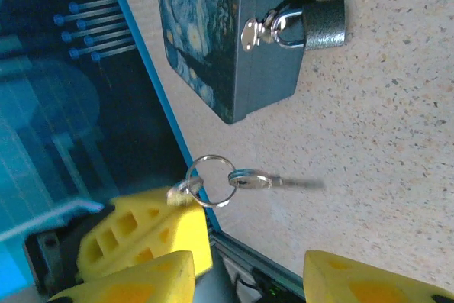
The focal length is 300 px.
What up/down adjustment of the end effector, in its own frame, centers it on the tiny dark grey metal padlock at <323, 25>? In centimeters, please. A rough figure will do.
Up by 6cm.
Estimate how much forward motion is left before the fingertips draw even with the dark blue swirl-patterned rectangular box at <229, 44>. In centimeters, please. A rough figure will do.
Approximately 15cm.
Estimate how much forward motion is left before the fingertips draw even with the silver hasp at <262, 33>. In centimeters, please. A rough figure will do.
Approximately 16cm.
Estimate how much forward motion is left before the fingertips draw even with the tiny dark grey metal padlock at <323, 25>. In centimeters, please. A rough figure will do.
Approximately 15cm.
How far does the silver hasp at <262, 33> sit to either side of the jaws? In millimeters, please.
Right by 11mm.
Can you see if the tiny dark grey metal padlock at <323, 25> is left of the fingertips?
No.
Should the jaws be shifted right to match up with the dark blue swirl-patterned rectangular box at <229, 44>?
No.
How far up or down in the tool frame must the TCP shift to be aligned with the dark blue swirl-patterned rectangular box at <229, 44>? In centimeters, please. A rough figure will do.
Up by 5cm.
